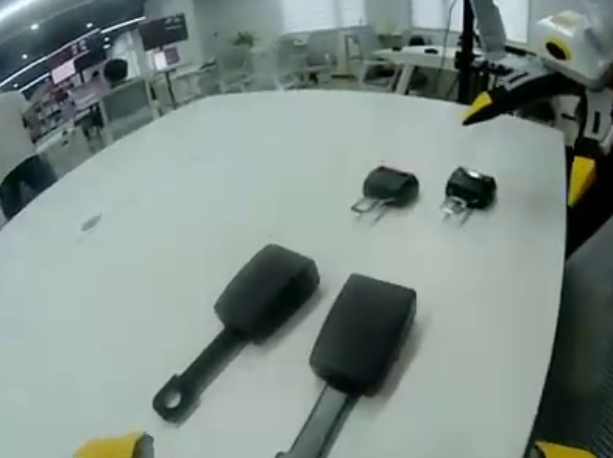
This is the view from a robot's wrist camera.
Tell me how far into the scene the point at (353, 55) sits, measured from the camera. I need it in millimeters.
3067

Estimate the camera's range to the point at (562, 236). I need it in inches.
10.1

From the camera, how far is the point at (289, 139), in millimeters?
490

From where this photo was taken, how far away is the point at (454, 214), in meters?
0.296

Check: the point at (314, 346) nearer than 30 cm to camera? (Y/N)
Y.

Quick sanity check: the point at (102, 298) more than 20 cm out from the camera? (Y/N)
Y.

